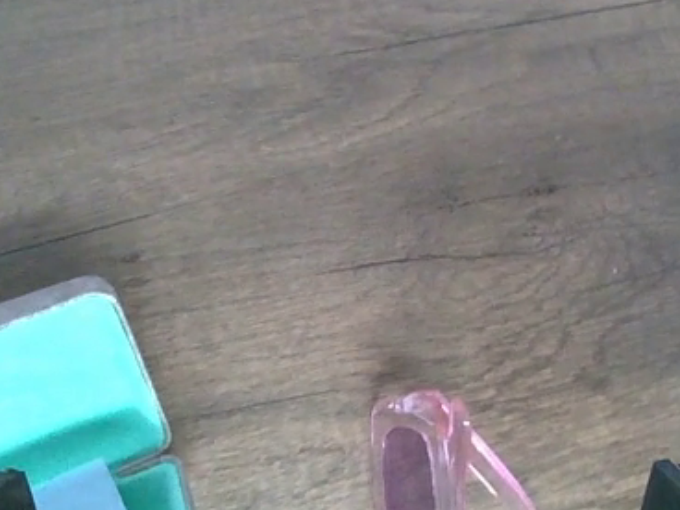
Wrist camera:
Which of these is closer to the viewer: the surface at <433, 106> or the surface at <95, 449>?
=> The surface at <95, 449> is in front.
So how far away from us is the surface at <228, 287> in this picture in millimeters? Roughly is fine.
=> That's 273 millimeters.
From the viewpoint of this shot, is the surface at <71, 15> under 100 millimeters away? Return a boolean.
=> False
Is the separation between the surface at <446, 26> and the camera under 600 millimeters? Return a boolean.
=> True
